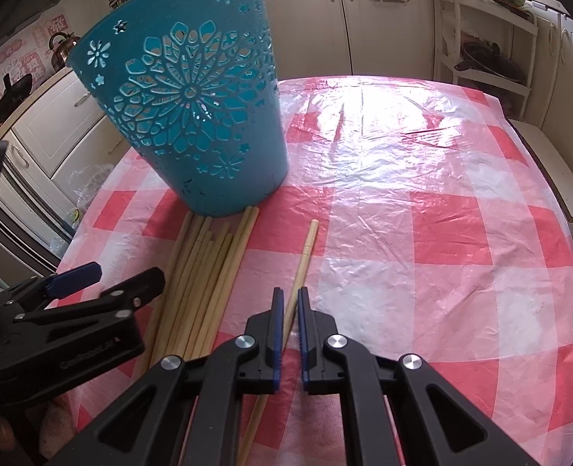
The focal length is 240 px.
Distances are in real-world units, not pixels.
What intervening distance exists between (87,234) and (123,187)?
0.247 feet

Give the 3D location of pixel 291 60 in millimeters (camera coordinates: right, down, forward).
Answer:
(19, -770, 863)

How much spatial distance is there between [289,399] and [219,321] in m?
0.061

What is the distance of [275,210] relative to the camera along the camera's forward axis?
0.561ft

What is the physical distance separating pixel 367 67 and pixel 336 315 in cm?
107.1

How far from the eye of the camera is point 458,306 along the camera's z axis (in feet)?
0.331

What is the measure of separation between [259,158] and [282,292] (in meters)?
0.086

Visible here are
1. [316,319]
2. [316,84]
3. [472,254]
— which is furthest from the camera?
[316,84]

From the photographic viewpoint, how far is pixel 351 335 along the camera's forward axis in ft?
0.363

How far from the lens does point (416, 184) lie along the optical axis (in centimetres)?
15.4

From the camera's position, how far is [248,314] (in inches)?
5.17

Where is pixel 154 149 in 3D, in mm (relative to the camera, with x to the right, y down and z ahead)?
(-77, -49, 119)

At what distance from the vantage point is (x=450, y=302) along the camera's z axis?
0.104m

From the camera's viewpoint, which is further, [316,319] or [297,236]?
[297,236]

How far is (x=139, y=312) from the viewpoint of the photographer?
147 millimetres

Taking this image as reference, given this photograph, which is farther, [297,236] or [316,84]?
[316,84]

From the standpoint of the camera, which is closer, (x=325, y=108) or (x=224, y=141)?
(x=224, y=141)

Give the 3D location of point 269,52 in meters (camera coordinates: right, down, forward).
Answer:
(-0.011, -0.107, 0.112)

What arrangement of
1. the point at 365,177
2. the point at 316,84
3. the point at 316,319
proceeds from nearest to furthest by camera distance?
the point at 316,319 < the point at 365,177 < the point at 316,84

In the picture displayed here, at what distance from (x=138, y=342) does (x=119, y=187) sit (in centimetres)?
25.1

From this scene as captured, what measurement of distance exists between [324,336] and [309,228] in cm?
8.4

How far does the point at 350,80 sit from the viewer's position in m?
0.267

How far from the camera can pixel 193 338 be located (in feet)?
0.421
